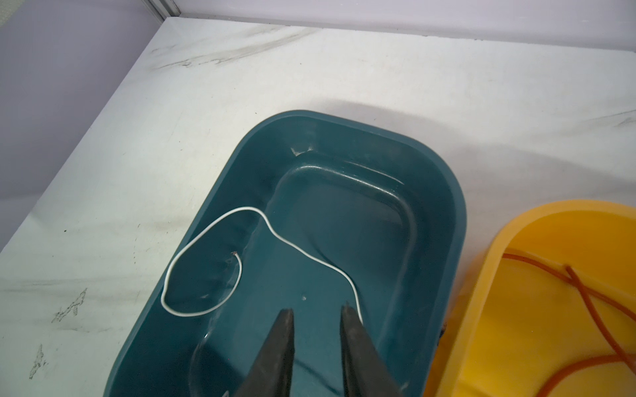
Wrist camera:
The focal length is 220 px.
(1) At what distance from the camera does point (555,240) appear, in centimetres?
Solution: Looks like 13.9 cm.
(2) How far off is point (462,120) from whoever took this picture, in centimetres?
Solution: Estimated at 20.8 cm.
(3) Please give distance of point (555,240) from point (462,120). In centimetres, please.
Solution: 11.5 cm
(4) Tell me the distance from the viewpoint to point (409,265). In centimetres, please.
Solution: Estimated at 17.1 cm.
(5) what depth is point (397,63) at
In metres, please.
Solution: The camera is 0.248 m from point (397,63).
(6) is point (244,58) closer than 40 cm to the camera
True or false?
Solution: True.
